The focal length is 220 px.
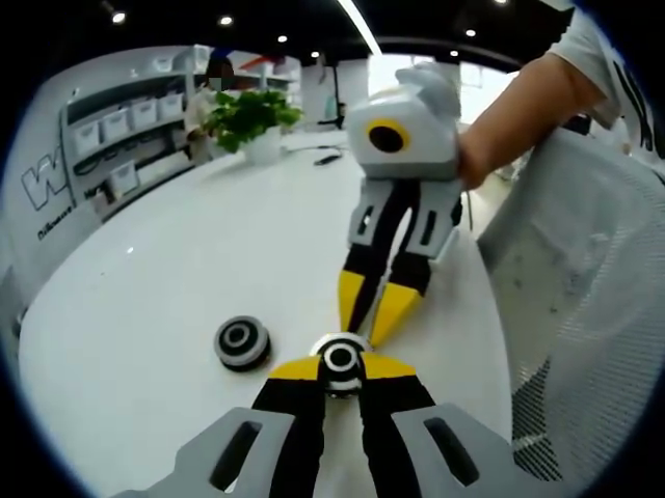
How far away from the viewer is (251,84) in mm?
2453

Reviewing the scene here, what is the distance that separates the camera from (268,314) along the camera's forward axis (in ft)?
0.582

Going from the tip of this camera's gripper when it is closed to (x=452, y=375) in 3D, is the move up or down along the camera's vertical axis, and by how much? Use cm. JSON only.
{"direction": "down", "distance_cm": 2.2}

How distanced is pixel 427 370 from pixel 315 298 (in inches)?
4.35

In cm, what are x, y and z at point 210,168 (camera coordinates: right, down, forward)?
(-58.9, -40.4, 83.4)

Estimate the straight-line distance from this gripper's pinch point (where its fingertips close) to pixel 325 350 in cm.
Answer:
1.8

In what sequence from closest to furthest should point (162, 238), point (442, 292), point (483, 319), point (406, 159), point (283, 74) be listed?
point (406, 159) < point (483, 319) < point (442, 292) < point (162, 238) < point (283, 74)

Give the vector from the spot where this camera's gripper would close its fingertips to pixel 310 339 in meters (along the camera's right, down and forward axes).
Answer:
(-0.025, 0.003, 0.042)

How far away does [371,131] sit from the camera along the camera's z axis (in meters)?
0.124

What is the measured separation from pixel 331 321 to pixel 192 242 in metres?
0.264

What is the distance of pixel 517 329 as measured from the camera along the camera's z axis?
146 mm

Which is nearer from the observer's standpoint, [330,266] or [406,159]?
[406,159]

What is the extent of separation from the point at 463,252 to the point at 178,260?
1.220 feet

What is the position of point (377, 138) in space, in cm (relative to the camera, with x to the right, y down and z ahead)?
(2.5, -7.7, 12.7)

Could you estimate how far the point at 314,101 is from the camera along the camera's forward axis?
3.828 metres

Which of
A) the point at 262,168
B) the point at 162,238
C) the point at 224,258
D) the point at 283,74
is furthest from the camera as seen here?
the point at 283,74

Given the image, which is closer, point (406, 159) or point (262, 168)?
point (406, 159)

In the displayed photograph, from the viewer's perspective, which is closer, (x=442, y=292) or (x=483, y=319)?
(x=483, y=319)

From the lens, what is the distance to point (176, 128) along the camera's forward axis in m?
1.790

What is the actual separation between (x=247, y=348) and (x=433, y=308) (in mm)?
148

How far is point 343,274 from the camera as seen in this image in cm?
16.2

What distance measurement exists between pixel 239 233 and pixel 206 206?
199 mm

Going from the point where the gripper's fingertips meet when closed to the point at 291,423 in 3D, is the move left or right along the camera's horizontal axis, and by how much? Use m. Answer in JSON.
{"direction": "left", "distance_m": 0.019}

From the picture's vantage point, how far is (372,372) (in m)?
0.087

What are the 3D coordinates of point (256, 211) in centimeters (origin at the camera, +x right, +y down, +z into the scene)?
(-14.3, -7.9, 35.7)

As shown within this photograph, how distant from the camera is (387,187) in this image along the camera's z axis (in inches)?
6.63

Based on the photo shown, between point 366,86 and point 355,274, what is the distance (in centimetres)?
489.0
